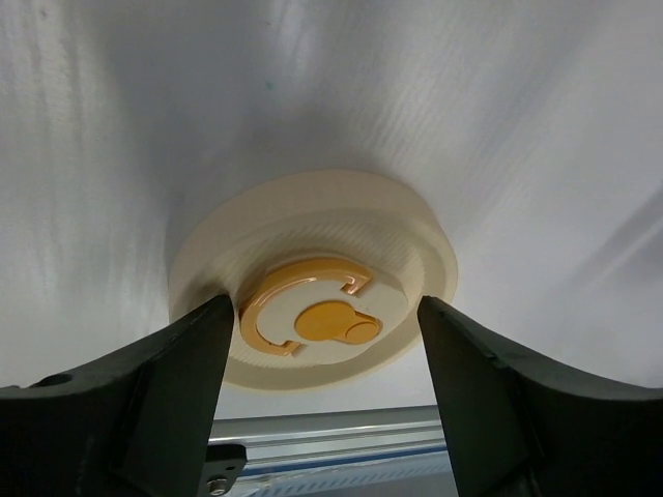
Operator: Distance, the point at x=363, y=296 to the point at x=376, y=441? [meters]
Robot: 0.225
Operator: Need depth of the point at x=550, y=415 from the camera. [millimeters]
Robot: 62
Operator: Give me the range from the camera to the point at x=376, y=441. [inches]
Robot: 12.9
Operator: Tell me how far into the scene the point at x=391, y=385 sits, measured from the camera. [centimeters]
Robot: 26.1
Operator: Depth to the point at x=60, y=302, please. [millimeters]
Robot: 143
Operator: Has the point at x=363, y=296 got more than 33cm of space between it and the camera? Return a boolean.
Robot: False
